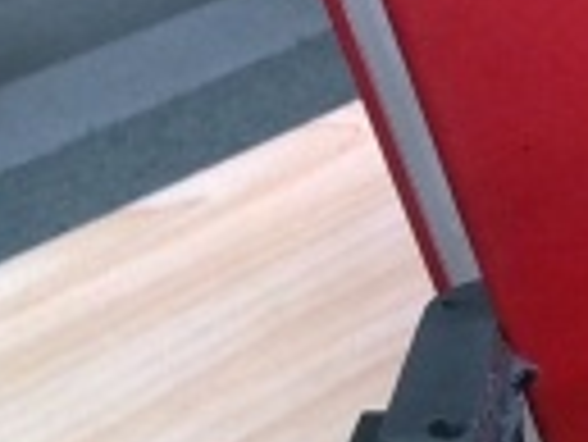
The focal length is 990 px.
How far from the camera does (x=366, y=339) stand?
34.9 centimetres

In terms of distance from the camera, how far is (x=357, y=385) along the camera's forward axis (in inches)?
13.21

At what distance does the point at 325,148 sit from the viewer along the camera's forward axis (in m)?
0.429

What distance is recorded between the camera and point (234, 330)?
36.8cm

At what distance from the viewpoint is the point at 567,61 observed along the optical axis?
80mm

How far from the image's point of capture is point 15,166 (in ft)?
4.925

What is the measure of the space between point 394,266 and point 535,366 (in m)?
0.286

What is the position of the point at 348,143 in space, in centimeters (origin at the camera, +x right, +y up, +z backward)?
(2.5, 3.2, -42.7)

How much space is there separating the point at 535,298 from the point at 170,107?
4.772 ft

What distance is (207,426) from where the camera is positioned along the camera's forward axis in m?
0.341

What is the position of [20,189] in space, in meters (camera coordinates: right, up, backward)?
(-0.348, 0.038, -1.459)

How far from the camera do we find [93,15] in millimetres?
1742

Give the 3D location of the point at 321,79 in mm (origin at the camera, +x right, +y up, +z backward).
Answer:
(47, 202, -1476)

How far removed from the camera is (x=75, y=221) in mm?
1383
